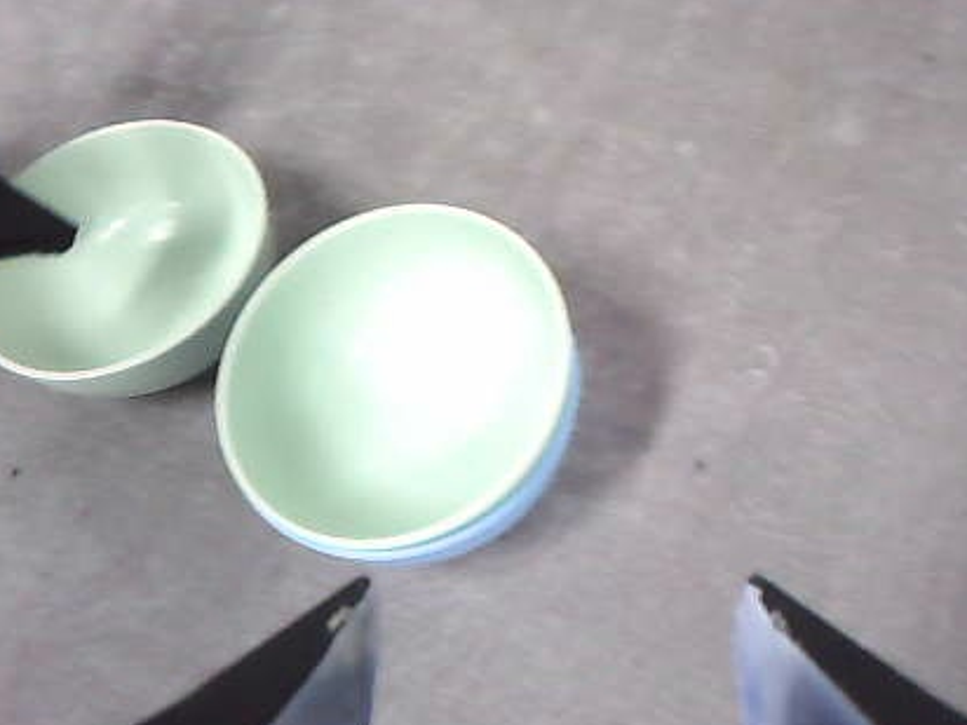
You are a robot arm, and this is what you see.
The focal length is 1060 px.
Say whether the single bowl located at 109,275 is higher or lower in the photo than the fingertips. higher
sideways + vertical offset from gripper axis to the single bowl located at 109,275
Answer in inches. left by 8.4, then down by 2.2
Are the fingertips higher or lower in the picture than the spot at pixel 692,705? higher
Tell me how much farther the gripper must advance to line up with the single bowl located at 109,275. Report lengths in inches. 14.8
